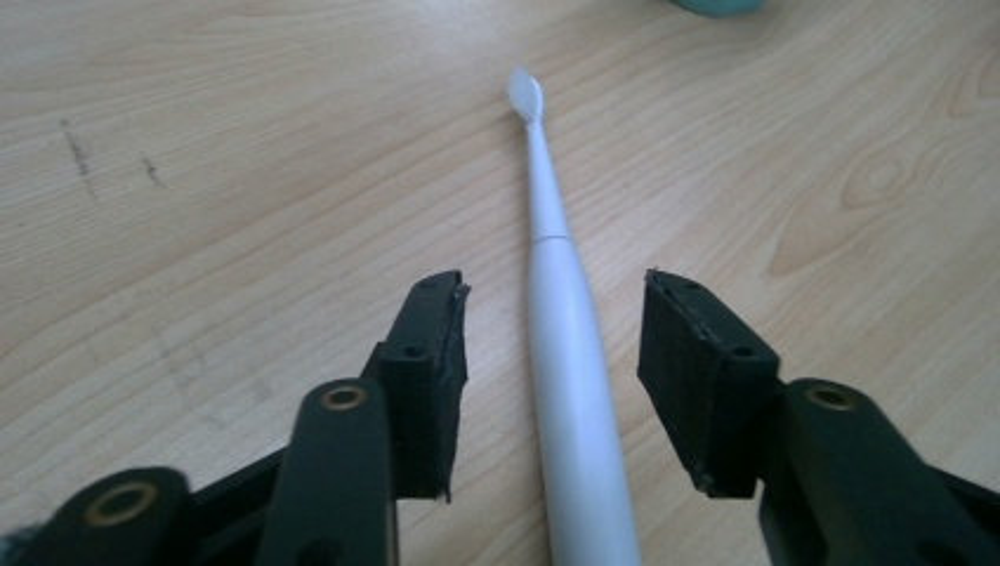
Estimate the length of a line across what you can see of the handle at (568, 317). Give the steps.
True size ≈ 2.3 cm
Edge pixels: (528, 324), (596, 314)
Size in the image = √((596 - 528)² + (324 - 314)²) = 69 px
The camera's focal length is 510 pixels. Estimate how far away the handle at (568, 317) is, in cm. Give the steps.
Depth = focal length × true size / size in the image = 510 × 2.3 / 69 = 17.0 cm
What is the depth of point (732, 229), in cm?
21.6
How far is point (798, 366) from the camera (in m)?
0.194
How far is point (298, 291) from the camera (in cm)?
18.3
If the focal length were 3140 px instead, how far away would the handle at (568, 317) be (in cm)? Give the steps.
Depth = focal length × true size / size in the image = 3140 × 2.3 / 69 = 104.7 cm
